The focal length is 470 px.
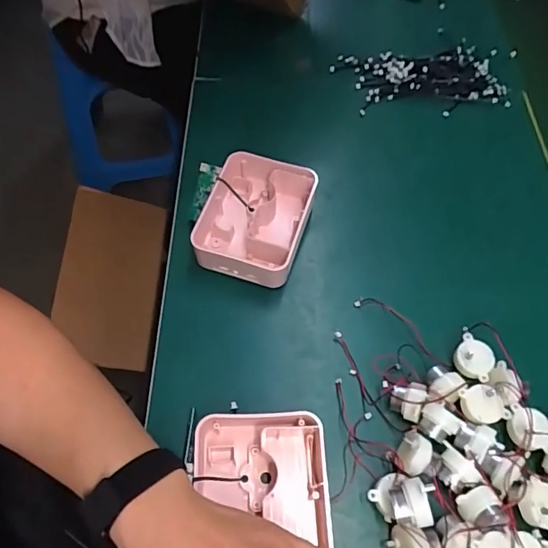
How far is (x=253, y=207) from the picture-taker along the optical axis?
0.51 meters

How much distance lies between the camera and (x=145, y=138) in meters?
1.36

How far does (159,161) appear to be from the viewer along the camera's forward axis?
125.7 cm

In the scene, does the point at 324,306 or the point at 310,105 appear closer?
the point at 324,306

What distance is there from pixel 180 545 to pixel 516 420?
28.5 centimetres

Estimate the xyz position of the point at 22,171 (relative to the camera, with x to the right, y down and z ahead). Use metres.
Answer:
(-0.858, -0.349, 1.590)

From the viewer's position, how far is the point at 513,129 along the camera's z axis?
59.3 cm

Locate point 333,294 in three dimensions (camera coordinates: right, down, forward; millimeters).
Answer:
(59, 20, 468)

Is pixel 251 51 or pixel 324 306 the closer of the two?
pixel 324 306

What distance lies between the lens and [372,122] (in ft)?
1.99

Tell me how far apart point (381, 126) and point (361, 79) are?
66 mm

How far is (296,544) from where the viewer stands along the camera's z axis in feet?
1.01

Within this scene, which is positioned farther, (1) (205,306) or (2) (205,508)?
(1) (205,306)

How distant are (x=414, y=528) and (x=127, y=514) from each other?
205 millimetres

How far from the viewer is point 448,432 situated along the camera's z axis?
0.39 m

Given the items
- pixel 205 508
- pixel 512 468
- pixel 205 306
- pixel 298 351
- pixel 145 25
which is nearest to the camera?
pixel 205 508

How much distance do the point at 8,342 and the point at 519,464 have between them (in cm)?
39.3

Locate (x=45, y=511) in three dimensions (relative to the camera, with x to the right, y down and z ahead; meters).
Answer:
(-0.219, 0.227, 0.447)

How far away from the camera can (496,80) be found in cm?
60.7

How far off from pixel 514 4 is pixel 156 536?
2.819 feet

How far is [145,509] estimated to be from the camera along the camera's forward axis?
0.29 m

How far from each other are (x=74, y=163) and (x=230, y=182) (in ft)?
4.01

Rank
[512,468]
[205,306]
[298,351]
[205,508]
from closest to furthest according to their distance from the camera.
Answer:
[205,508] → [512,468] → [298,351] → [205,306]
